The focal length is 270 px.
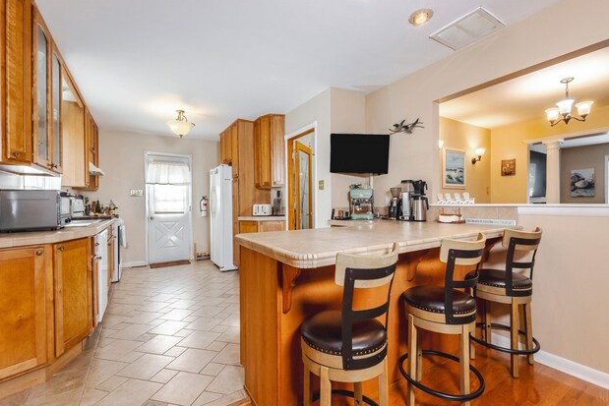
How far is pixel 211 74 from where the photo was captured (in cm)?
307

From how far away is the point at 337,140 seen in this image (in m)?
3.28

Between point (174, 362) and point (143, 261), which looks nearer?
point (174, 362)

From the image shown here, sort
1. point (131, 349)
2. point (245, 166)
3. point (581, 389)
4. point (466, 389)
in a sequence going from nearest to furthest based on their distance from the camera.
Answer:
point (466, 389) → point (581, 389) → point (131, 349) → point (245, 166)

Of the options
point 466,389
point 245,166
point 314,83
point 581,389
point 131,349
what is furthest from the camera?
point 245,166

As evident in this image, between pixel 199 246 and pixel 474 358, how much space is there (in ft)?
17.8

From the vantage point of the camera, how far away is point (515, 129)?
4.98m

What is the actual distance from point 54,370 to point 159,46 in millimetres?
2734

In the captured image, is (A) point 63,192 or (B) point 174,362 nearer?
(B) point 174,362

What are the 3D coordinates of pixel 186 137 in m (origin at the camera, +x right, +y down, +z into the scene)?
(-2.58, -1.44, 5.97)

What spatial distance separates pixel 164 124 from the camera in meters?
4.94

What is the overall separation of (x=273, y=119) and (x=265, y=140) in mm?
363

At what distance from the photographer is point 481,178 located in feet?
17.1

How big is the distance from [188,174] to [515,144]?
652cm

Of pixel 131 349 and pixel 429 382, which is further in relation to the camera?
pixel 131 349

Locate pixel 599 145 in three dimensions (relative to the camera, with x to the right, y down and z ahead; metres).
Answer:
(5.47, -1.06, 5.03)

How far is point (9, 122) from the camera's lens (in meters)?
1.81

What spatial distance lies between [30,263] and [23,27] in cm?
164

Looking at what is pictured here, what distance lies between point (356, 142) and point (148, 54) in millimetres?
2339

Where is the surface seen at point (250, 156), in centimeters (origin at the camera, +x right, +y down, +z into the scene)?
(-97, -83, 487)

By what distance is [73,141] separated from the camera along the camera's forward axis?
342cm

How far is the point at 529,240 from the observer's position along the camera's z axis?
1.78m

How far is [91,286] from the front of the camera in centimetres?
242
